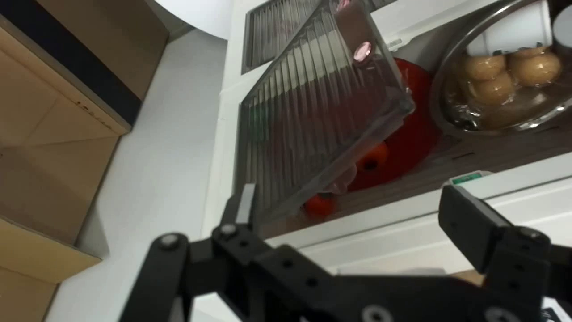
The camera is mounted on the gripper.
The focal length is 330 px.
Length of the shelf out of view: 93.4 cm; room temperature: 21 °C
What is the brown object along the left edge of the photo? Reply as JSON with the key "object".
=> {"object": "cardboard box"}
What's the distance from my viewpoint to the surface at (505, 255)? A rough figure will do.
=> 10 centimeters
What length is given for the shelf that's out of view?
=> The shelf's length is given as 93.4 cm.
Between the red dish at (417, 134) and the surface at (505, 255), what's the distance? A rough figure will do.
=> 44 centimeters
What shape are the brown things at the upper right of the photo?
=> They are rounded, like balls or eggs.
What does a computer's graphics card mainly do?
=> It mainly produces the images that are shown on the screen.
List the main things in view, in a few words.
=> Cardboard box, clear ribbed plastic piece, red dish, metal bowl, black gripper
